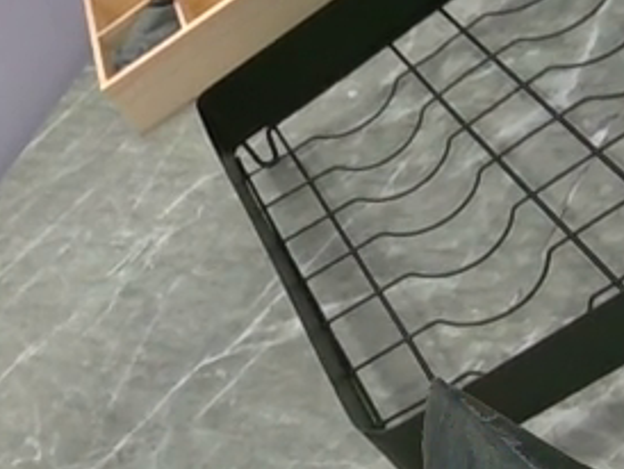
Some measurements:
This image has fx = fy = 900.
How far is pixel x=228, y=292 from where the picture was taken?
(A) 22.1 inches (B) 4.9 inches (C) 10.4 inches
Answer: A
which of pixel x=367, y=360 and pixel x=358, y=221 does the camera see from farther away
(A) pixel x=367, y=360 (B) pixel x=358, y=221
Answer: B
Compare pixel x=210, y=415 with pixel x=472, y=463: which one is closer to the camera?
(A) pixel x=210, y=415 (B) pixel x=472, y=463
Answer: B
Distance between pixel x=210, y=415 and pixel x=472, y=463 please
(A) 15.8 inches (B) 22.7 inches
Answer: A
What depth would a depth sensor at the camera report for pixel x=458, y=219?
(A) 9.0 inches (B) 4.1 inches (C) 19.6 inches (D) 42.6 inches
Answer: C
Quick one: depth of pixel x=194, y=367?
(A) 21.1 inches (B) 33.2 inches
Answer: A
